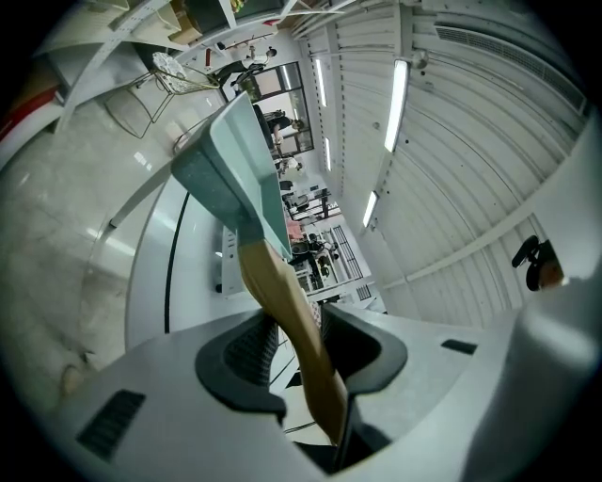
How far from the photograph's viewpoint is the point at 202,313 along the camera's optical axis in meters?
0.204

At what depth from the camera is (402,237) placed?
2.609m

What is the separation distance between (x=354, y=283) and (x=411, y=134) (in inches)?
140.58

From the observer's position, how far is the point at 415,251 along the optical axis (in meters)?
2.296

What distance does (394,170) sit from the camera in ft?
7.081

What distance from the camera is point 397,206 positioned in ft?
8.110

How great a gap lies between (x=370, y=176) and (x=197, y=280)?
3713mm

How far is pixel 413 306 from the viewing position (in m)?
2.595

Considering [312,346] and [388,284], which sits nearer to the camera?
[312,346]

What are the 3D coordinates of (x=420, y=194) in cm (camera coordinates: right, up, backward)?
(186.8, 69.0, -176.7)

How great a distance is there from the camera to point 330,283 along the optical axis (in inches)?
143.50

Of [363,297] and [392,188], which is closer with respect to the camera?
[392,188]

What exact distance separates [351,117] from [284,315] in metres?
4.033

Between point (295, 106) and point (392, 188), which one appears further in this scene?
point (295, 106)

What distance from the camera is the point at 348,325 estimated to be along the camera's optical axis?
0.074m

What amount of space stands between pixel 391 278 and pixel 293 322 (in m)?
4.103

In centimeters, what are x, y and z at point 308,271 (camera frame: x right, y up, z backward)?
(21.2, -85.6, -361.9)

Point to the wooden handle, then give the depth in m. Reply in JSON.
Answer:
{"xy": [282, 301], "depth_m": 0.089}
